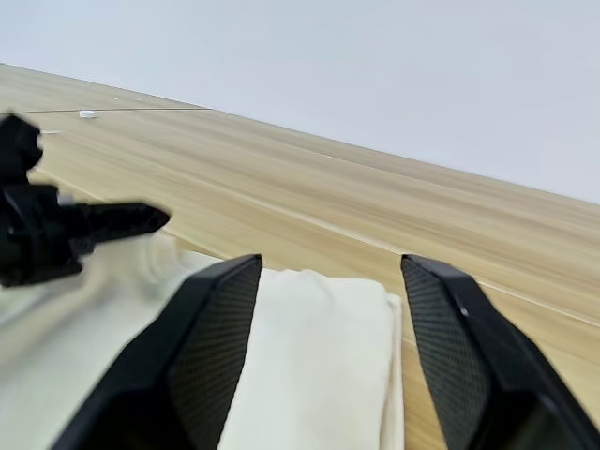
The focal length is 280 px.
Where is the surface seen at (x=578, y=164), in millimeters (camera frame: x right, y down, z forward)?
(430, -121, 442)

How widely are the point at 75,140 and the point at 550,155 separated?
791mm

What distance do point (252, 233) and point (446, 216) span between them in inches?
10.50

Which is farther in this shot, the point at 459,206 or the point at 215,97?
the point at 215,97

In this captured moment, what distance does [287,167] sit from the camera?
1.619 ft

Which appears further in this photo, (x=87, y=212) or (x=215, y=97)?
(x=215, y=97)

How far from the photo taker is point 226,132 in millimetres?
615

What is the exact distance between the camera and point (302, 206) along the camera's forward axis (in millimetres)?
384

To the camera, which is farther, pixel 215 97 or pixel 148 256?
pixel 215 97

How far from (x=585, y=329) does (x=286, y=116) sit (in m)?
0.591

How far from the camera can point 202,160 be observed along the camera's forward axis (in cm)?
47.7

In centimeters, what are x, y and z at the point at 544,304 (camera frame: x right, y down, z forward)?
(22.3, 5.9, 26.6)

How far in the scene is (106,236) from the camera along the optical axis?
0.209m

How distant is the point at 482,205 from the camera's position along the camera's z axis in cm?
42.9

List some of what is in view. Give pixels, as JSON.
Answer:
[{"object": "folded cloth", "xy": [319, 356]}]

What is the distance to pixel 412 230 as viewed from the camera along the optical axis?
0.356m

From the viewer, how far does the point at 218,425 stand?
2.76 inches

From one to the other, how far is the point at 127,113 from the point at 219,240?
0.558m
